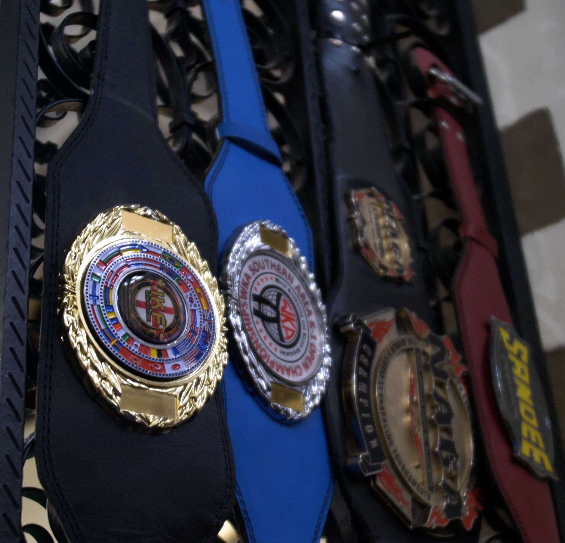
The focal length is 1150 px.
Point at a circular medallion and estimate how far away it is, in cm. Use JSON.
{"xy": [410, 419], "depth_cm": 98.5}
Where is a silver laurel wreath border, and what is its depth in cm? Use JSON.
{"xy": [240, 335], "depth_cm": 86.2}
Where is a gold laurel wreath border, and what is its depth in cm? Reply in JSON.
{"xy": [90, 352], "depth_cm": 74.8}
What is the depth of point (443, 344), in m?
1.074
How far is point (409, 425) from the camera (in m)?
0.982
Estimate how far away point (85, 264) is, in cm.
76.3
